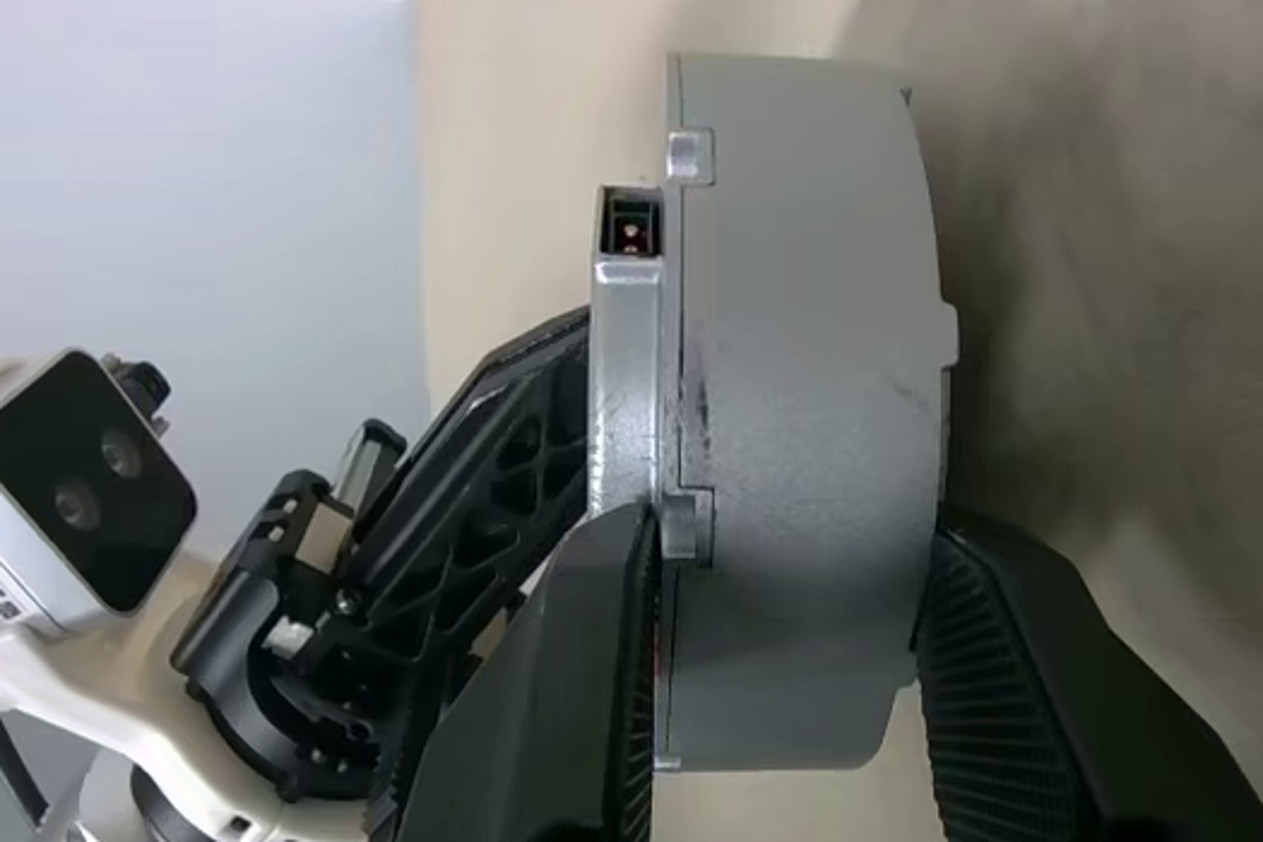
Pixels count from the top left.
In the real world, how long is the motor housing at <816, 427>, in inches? 3.0 in
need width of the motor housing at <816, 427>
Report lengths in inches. 1.3 in
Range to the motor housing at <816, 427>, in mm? 86 mm
